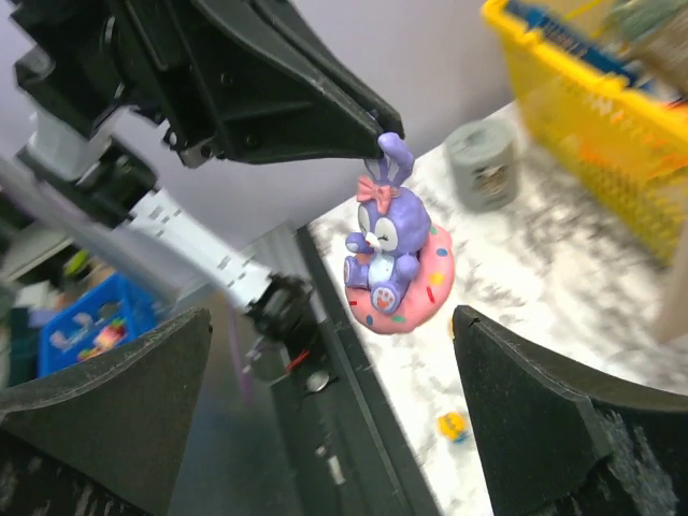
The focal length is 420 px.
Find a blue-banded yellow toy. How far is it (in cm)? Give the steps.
Position in the image: (453, 424)
Endpoints: (452, 413), (452, 440)
Size in pixels = 440 - 413 = 27 px
True size ≈ 3.0 cm
Distance = focal length × true size / size in pixels = 420 × 3.0 / 27 = 46.7 cm
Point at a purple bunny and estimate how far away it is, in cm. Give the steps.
Position in the image: (395, 223)
Endpoints: (373, 305), (407, 147)
Size in pixels = √((407 - 373)² + (305 - 147)²) = 162 px
True size ≈ 7.2 cm
Distance = focal length × true size / size in pixels = 420 × 7.2 / 162 = 18.7 cm
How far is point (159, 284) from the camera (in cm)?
84.9
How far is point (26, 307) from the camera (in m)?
2.03
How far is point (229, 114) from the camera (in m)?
0.20
